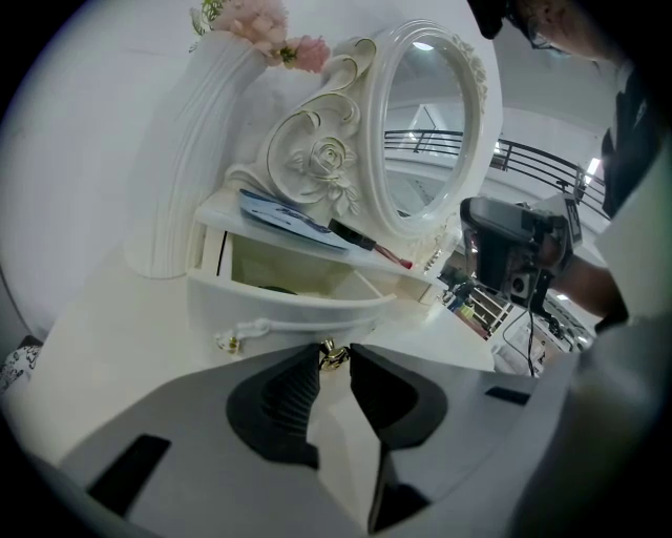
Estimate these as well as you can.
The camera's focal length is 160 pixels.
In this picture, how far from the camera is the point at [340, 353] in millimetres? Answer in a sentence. Relative to the camera, the point at [340, 353] sits at a depth of 101 mm.
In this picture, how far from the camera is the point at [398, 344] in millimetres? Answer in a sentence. Relative to the camera, the point at [398, 344] sits at a depth of 260 mm.
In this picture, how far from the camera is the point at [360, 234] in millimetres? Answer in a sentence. Relative to the camera, the point at [360, 234] sits at a depth of 238 mm.
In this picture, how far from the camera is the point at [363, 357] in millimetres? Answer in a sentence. Relative to the camera, the point at [363, 357] sits at a depth of 84 mm.
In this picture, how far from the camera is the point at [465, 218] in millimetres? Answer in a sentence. Relative to the camera, the point at [465, 218] sits at a depth of 128 mm.
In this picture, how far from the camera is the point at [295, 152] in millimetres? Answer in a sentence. Relative to the camera, the point at [295, 152] sits at a depth of 189 mm.
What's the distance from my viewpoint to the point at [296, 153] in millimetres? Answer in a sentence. Relative to the camera, the point at [296, 153] sits at a depth of 191 mm.
